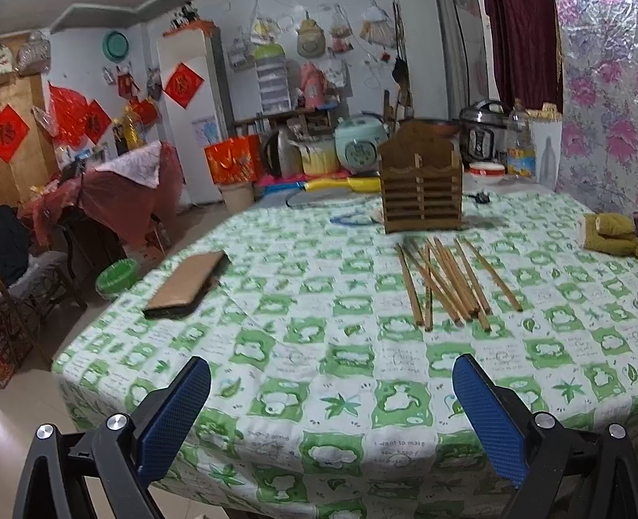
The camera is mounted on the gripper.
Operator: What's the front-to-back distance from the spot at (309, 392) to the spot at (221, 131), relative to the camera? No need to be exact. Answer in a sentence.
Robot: The spot at (221, 131) sits 213 cm further back.
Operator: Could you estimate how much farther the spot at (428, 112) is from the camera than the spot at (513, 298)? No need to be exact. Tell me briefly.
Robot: 184 cm farther.
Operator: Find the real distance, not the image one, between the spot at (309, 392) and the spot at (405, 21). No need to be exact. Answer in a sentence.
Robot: I'd say 261 cm.
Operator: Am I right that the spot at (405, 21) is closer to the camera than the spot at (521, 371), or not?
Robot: no
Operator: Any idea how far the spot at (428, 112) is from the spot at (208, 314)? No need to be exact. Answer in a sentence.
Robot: That's roughly 242 cm.
